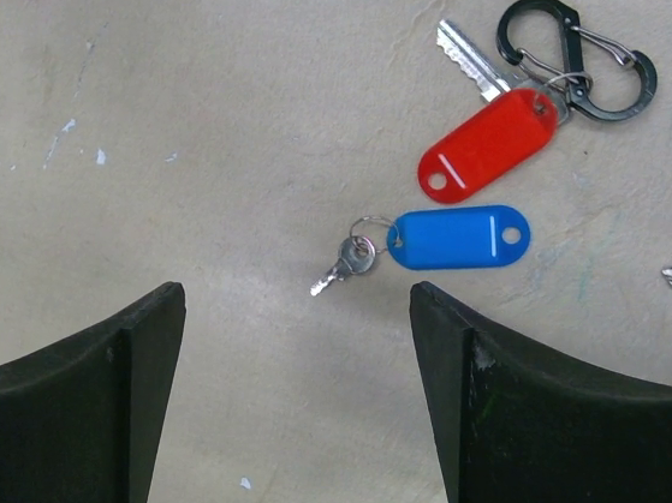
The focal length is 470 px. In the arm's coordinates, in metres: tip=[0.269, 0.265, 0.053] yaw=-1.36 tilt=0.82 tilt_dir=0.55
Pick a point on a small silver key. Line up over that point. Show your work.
Small silver key: at (343, 268)
Where the gripper would land: (331, 269)
Offset right in the image: about 0.005 m
Offset up in the image: about 0.001 m
Image right, in the arm's axes = (cos(yaw), sin(yaw)) = (cos(-1.36), sin(-1.36)) = (0.209, -0.978)
Image up, in the arm's axes = (-sin(yaw), cos(yaw)) = (0.978, 0.209)
Move = offset right * image right + offset up * image up = 0.005 * (0.209, -0.978) + 0.001 * (0.978, 0.209) = (0.002, -0.005) m
New position = tip + move = (0.269, 0.265) + (0.002, -0.005) = (0.271, 0.260) m
Length of the move = sqrt(0.002^2 + (-0.005)^2) = 0.005 m
Lined up to begin with (within 0.02 m)? 0.005 < 0.02, so yes
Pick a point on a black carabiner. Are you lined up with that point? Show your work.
Black carabiner: at (575, 45)
Where the gripper would land: (331, 269)
Offset right in the image: about 0.080 m
Offset up in the image: about 0.077 m
Image right, in the arm's axes = (cos(yaw), sin(yaw)) = (cos(-1.36), sin(-1.36)) = (0.209, -0.978)
Image up, in the arm's axes = (-sin(yaw), cos(yaw)) = (0.978, 0.209)
Move = offset right * image right + offset up * image up = 0.080 * (0.209, -0.978) + 0.077 * (0.978, 0.209) = (0.092, -0.062) m
New position = tip + move = (0.269, 0.265) + (0.092, -0.062) = (0.361, 0.203) m
Length of the move = sqrt(0.092^2 + (-0.062)^2) = 0.111 m
Lined up (within 0.02 m)? 0.111 >= 0.02, so no
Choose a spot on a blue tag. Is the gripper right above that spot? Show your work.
Blue tag: at (458, 237)
Where the gripper would land: (331, 269)
Offset right in the image: about 0.048 m
Offset up in the image: about 0.015 m
Image right, in the arm's axes = (cos(yaw), sin(yaw)) = (cos(-1.36), sin(-1.36)) = (0.209, -0.978)
Image up, in the arm's axes = (-sin(yaw), cos(yaw)) = (0.978, 0.209)
Move = offset right * image right + offset up * image up = 0.048 * (0.209, -0.978) + 0.015 * (0.978, 0.209) = (0.025, -0.044) m
New position = tip + move = (0.269, 0.265) + (0.025, -0.044) = (0.294, 0.221) m
Length of the move = sqrt(0.025^2 + (-0.044)^2) = 0.051 m
Lined up (within 0.02 m)? 0.051 >= 0.02, so no
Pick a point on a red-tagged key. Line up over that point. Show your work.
Red-tagged key: at (470, 54)
Where the gripper would land: (331, 269)
Offset right in the image: about 0.049 m
Offset up in the image: about 0.077 m
Image right, in the arm's axes = (cos(yaw), sin(yaw)) = (cos(-1.36), sin(-1.36)) = (0.209, -0.978)
Image up, in the arm's axes = (-sin(yaw), cos(yaw)) = (0.978, 0.209)
Move = offset right * image right + offset up * image up = 0.049 * (0.209, -0.978) + 0.077 * (0.978, 0.209) = (0.086, -0.032) m
New position = tip + move = (0.269, 0.265) + (0.086, -0.032) = (0.355, 0.233) m
Length of the move = sqrt(0.086^2 + (-0.032)^2) = 0.092 m
Lined up to begin with (within 0.02 m)? 0.092 >= 0.02, so no
